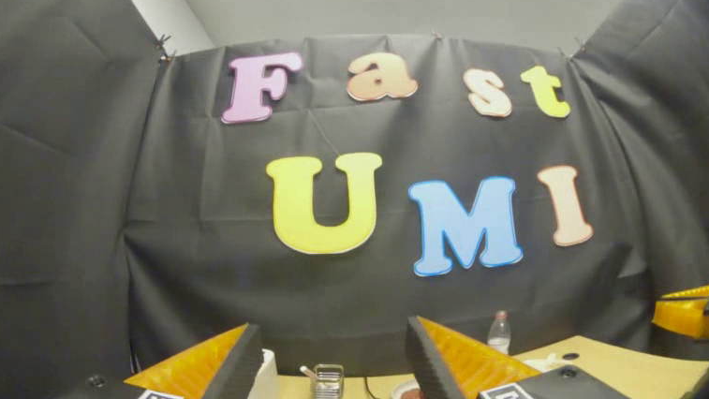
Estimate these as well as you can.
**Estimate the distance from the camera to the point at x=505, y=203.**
Approx. 94.1 cm.

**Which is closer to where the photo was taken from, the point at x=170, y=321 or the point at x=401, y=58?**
The point at x=170, y=321.

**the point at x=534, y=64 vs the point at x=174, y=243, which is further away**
The point at x=534, y=64.

